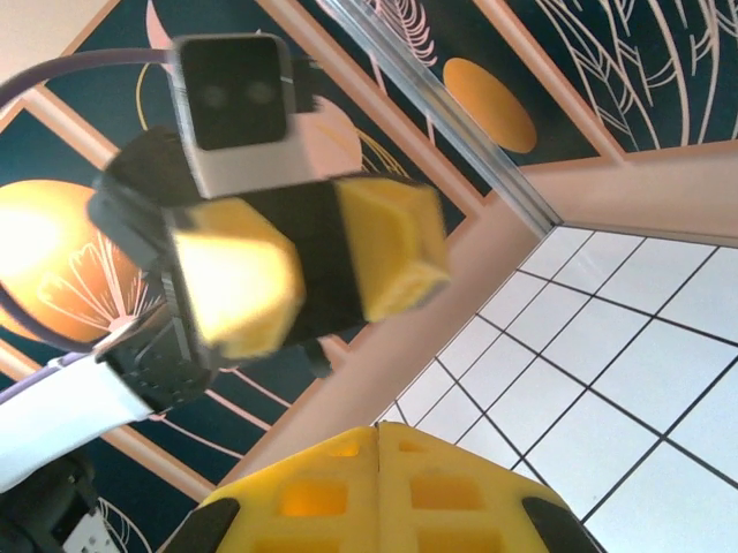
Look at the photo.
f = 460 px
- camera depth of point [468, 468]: 7.1 centimetres
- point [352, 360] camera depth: 80.6 centimetres
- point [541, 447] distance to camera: 46.5 centimetres
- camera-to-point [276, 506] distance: 6.5 centimetres
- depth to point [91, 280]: 71.8 centimetres
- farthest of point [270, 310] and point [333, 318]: point [333, 318]
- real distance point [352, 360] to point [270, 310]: 69.7 centimetres
